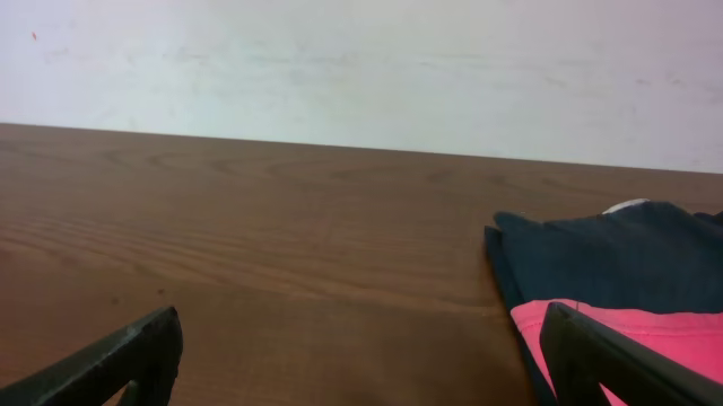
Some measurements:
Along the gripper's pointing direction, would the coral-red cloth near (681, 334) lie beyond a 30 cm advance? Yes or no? no
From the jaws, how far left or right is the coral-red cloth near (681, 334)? right 23 cm
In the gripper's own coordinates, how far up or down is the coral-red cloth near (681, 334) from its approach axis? down 12 cm
